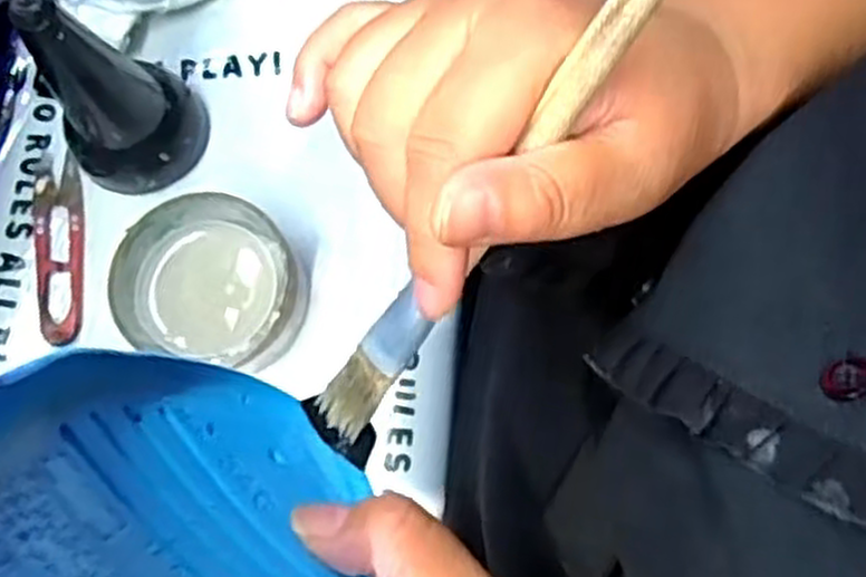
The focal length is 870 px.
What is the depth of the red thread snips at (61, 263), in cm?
45.1
